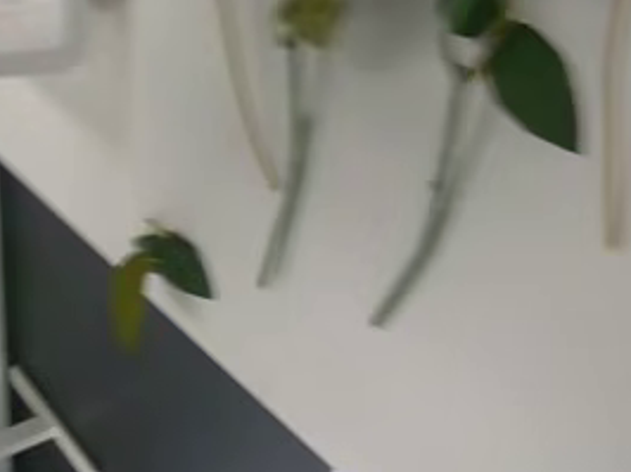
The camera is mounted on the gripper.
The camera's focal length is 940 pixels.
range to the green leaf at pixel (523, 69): 378 mm.
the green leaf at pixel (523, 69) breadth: 28 mm.
